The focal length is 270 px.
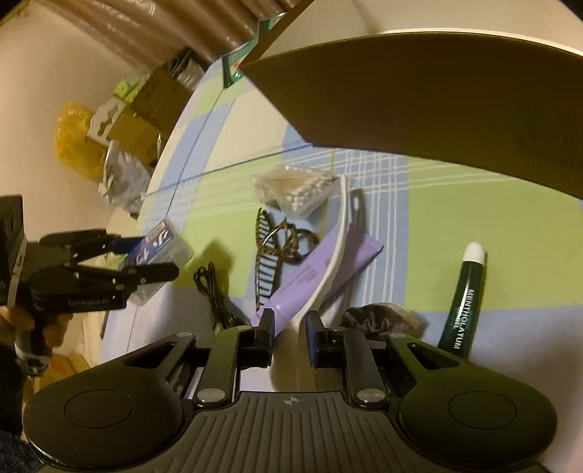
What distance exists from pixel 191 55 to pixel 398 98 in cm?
157.8

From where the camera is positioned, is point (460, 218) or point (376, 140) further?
point (376, 140)

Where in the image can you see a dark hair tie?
(375, 317)

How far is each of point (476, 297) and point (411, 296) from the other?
0.05m

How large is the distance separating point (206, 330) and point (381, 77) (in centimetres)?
27.0

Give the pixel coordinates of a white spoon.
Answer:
(330,266)

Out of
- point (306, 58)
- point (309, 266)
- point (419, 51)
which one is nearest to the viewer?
point (419, 51)

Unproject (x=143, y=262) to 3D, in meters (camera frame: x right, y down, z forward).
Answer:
(-0.140, 0.009, 0.235)

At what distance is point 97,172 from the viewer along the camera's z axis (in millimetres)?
1222

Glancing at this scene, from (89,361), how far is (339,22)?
160.6cm

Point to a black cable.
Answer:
(215,291)

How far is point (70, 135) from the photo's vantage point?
1.02m

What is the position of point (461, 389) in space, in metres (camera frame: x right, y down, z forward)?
(0.043, 0.034, 0.052)

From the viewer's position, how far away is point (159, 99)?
3.332ft

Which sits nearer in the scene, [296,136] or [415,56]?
[415,56]

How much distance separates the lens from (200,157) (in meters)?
0.41

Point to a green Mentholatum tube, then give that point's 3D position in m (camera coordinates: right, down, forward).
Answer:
(465, 295), at (0.106, 0.026, 0.140)

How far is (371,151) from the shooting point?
23.3 cm

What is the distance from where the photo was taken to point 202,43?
1147mm

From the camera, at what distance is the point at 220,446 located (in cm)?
4.1

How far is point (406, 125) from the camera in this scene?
0.17 metres
